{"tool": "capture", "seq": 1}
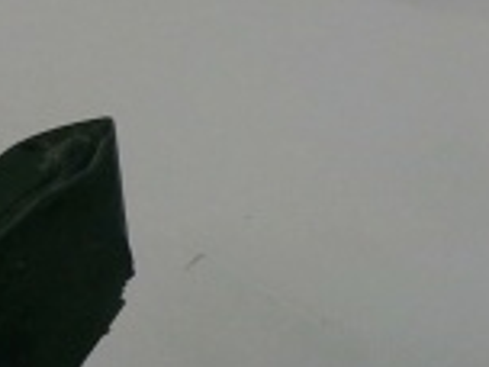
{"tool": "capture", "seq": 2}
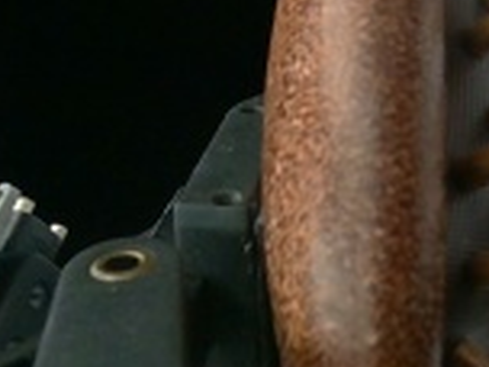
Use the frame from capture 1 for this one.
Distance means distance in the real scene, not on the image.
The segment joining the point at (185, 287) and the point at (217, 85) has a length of 8.4 centimetres.
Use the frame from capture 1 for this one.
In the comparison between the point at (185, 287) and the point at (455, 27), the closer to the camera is the point at (185, 287).
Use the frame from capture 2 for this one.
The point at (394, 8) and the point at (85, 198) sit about 125.8 centimetres from each other.
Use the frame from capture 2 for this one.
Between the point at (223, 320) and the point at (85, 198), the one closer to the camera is the point at (223, 320).
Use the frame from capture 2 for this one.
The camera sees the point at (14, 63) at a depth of 120.6 centimetres.
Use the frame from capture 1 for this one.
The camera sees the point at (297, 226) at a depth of 20.3 centimetres.
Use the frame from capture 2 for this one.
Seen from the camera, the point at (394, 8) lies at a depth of 5.7 centimetres.
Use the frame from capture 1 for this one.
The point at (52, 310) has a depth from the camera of 7.7 centimetres.
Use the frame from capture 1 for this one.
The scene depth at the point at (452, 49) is 24.1 centimetres.
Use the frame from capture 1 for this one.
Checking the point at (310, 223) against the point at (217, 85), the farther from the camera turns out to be the point at (217, 85).
